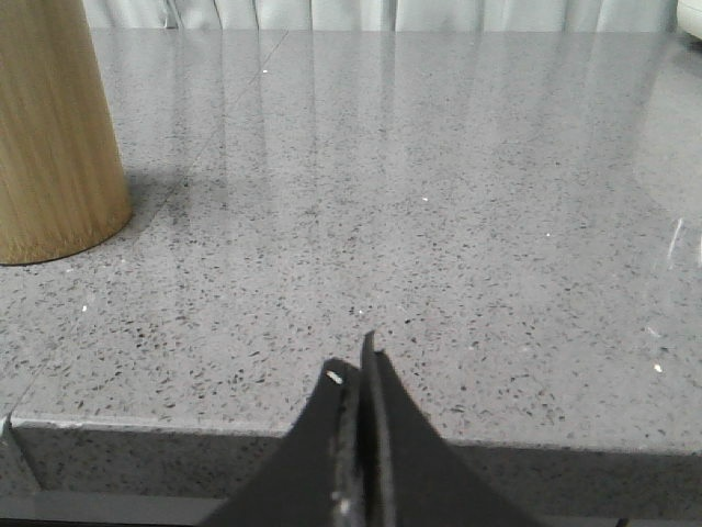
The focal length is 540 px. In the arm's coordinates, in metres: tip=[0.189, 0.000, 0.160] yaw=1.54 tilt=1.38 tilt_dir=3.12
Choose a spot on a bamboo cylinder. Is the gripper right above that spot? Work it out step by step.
Bamboo cylinder: at (64, 197)
Spot straight below the gripper: below the image
Offset right in the image ~ -0.133 m
Offset up in the image ~ 0.140 m
Image right, in the arm's axes = (cos(yaw), sin(yaw)) = (cos(1.54), sin(1.54)) = (0.031, 1.000)
Image up, in the arm's axes = (-sin(yaw), cos(yaw)) = (-1.000, 0.031)
Move = offset right * image right + offset up * image up = -0.133 * (0.031, 1.000) + 0.140 * (-1.000, 0.031) = (-0.144, -0.129) m
Target = tip + move = (0.189, 0.000) + (-0.144, -0.129) = (0.045, -0.129) m
Distance to move = sqrt((-0.144)**2 + (-0.129)**2) = 0.193 m
Lined up (within 0.02 m)? 0.193 >= 0.02, so no
